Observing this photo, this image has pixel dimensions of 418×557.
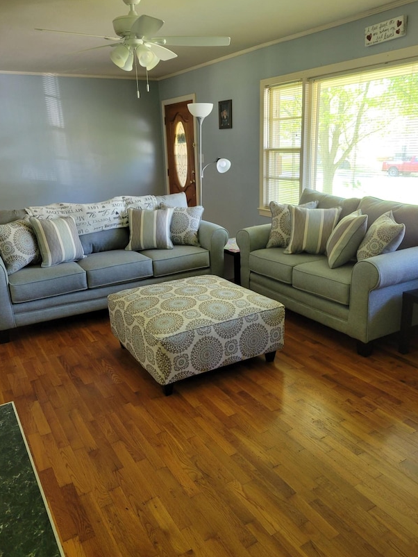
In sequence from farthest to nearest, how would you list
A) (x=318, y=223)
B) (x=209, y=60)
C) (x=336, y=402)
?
1. (x=209, y=60)
2. (x=318, y=223)
3. (x=336, y=402)

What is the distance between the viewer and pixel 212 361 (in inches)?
103

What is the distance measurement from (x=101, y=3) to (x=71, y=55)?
1.91 m

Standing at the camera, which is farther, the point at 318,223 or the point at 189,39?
the point at 318,223

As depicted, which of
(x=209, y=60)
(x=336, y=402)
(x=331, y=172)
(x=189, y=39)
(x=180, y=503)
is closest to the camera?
(x=180, y=503)

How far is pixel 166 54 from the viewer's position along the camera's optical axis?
129 inches

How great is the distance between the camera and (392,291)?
287 centimetres

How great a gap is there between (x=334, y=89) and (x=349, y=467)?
135 inches

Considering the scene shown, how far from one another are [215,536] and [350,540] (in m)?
0.49

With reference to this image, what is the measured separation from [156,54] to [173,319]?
79.9 inches

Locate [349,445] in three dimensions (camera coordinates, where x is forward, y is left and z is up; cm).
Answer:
(210, -67, -79)

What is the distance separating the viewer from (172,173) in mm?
7115

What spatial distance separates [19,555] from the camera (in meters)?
0.62

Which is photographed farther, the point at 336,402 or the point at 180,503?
the point at 336,402

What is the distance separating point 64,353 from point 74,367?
0.81 feet

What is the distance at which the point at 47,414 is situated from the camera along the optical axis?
2439 mm

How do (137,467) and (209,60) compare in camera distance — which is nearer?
(137,467)

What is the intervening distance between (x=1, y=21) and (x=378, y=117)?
10.6 feet

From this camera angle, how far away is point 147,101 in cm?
694

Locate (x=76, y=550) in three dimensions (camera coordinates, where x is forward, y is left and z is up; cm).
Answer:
(161, 48, -98)

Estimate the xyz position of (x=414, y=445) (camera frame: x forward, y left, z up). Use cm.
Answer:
(208, -97, -78)

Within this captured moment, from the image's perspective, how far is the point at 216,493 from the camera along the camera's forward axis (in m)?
1.84

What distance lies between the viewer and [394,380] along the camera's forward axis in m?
2.66
